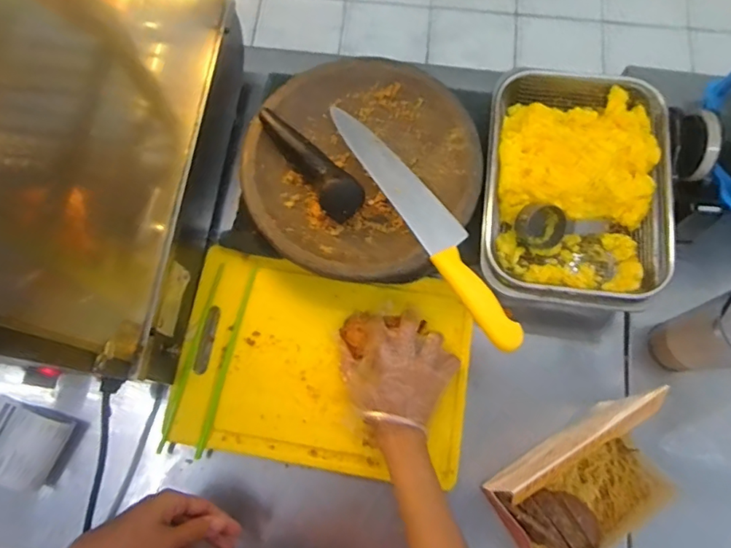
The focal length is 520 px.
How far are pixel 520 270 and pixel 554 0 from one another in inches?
67.28

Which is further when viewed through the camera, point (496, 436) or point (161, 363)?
point (496, 436)

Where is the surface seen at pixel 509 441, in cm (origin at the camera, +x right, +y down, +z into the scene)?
(18.1, 21.1, 65.8)

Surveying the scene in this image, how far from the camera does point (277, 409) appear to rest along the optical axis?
615 millimetres

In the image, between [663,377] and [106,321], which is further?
[663,377]

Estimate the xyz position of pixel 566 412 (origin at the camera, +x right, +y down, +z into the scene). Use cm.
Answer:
(25.3, 17.4, 65.4)

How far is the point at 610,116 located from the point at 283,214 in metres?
0.45

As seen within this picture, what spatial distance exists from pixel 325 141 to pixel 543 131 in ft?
0.92

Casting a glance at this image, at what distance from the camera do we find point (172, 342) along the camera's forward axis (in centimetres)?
59.1

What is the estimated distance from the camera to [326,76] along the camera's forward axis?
676mm

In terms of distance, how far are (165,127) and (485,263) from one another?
388 millimetres

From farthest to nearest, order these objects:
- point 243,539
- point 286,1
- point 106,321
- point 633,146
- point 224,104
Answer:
1. point 286,1
2. point 224,104
3. point 633,146
4. point 243,539
5. point 106,321

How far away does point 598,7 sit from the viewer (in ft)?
6.41

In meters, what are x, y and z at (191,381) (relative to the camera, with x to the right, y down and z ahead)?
(-0.210, 0.129, 0.628)

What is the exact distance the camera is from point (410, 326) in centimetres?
59.3

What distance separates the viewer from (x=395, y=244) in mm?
625

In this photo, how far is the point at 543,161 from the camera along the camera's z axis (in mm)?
656

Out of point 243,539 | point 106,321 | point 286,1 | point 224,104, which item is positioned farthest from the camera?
point 286,1

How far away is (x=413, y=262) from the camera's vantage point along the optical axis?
1.995 feet

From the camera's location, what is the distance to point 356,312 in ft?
2.10

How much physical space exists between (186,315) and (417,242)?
0.30 m

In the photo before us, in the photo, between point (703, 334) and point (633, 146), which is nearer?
point (703, 334)

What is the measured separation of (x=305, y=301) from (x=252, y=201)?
13.8cm
